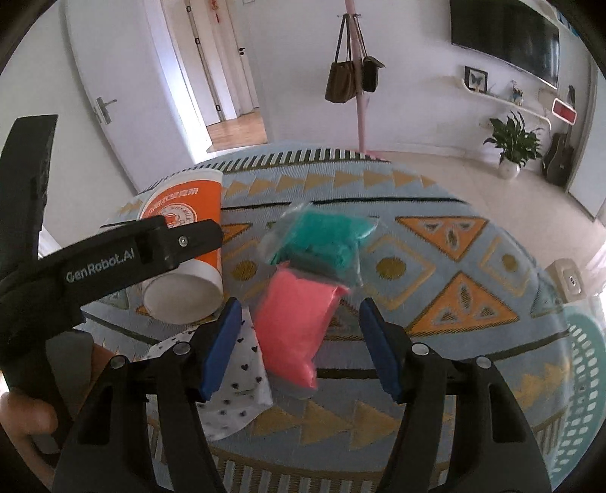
the camera and the spot at (404, 245) more than 300 millimetres apart? True or false?
False
Compute the depth of the spot at (267, 341) in camera coordinates.
Around 109 millimetres
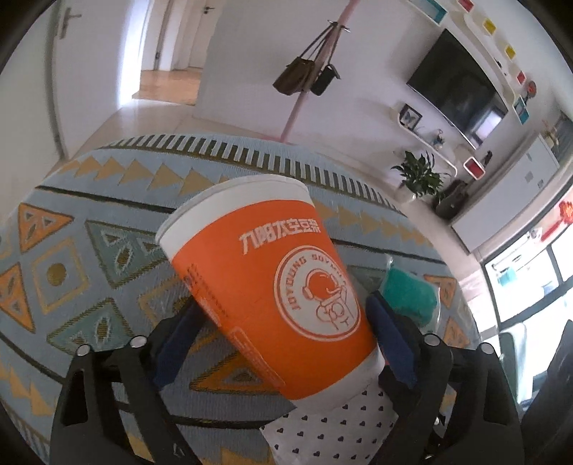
the camera and the spot at (237, 298) more than 40 millimetres apart? True or false?
True
Compute the depth of the spot at (349, 325) in camera coordinates.
Around 89 millimetres
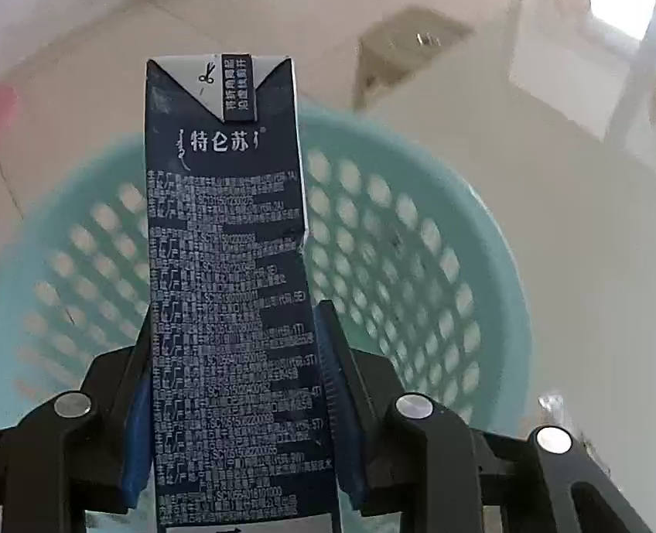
the camera and the spot at (636, 25) more than 460 millimetres apart? True or false?
True
Compute the depth of the spot at (133, 66) in camera coordinates.
Around 1324 millimetres
